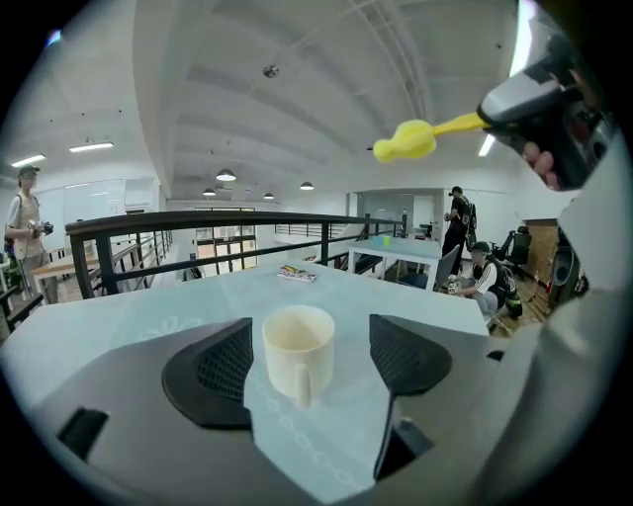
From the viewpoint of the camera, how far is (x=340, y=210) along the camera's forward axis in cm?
612.5

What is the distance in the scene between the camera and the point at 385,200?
543.7cm

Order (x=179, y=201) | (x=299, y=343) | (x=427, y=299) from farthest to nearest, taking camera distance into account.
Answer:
(x=179, y=201) > (x=427, y=299) > (x=299, y=343)

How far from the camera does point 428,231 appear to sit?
490.3cm

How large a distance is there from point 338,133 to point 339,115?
87.8cm

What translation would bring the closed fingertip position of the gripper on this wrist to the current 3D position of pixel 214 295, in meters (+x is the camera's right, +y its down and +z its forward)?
(-0.298, 0.087, 0.262)

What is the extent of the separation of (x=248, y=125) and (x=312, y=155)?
2.684 m

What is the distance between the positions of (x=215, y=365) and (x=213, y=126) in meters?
4.915

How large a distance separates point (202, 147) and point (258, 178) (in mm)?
3003

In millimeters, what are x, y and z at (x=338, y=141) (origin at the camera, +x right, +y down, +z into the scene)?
(808, -3516, 4292)

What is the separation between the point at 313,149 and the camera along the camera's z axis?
4.738 m

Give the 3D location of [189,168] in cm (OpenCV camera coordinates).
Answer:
(-485.6, -308.6, 435.7)

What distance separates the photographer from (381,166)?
4658 millimetres

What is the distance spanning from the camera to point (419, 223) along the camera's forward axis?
5012mm

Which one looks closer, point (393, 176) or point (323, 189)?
point (393, 176)

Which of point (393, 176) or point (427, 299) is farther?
point (393, 176)

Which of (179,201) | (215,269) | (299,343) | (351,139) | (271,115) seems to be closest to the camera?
(299,343)

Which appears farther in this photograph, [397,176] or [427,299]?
[397,176]

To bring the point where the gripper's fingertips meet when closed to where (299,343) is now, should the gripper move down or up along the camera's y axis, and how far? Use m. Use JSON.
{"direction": "down", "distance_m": 0.083}

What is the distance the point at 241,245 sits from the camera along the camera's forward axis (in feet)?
24.244

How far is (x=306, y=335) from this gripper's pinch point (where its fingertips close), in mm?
107

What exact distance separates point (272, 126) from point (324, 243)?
3995 millimetres

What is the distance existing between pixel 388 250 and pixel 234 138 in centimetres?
496.8

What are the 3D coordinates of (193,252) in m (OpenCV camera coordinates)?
(-5.516, 0.225, 5.696)

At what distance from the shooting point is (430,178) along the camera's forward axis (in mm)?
3782

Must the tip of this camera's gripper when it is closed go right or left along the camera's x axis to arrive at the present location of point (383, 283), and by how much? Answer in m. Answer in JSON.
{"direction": "right", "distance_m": 0.235}

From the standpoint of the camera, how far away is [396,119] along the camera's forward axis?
2.802 m
